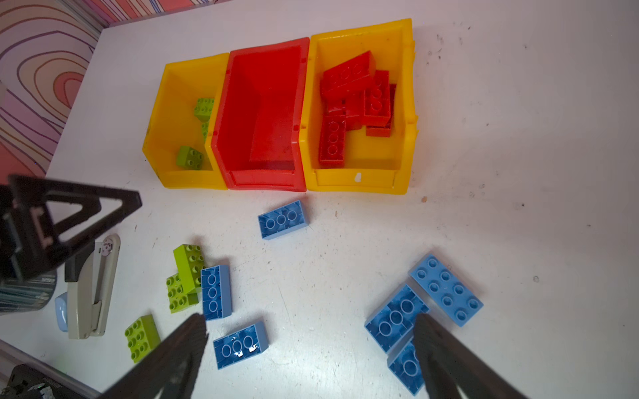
Question: What distance is there between the single green brick located at (141, 338) and the stapler located at (92, 287)?
Answer: Around 0.131m, point to point.

Question: Kindly provide the distance between the point at (376, 330) and the lone blue brick located at (283, 219).
Answer: Best guess: 0.166m.

Question: For the log: distance between the point at (107, 377) and the point at (164, 113)?
Answer: Roughly 0.392m in a straight line.

Question: Estimate depth: the single green brick located at (141, 338).
Answer: I'd say 0.320m.

Question: How much farther than the lone blue brick located at (283, 219) is the stapler located at (92, 287) from the camera?
Answer: Roughly 0.052m farther from the camera.

Question: Kindly provide the distance between the point at (518, 116) and the point at (494, 227).
Answer: Close to 0.132m.

Question: Tell me the distance between the camera and the point at (236, 175).
Answer: 0.311m from the camera.

Question: If I'm looking through this camera, how far away is the point at (494, 227)?
Answer: Roughly 0.249m from the viewpoint.

